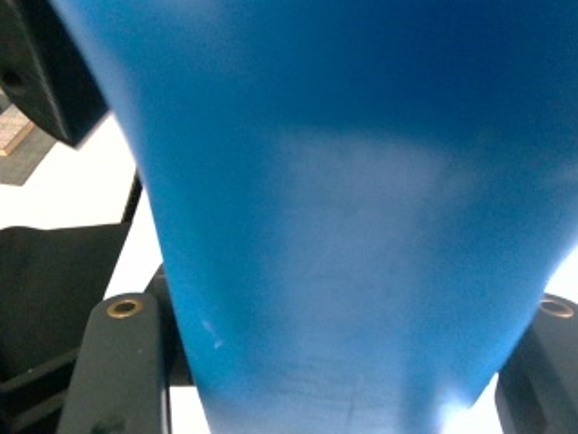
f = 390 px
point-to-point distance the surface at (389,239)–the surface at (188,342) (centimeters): 4.4
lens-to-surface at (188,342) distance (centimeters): 7.1
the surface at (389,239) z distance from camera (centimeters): 4.7
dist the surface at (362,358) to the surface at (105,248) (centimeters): 34.6
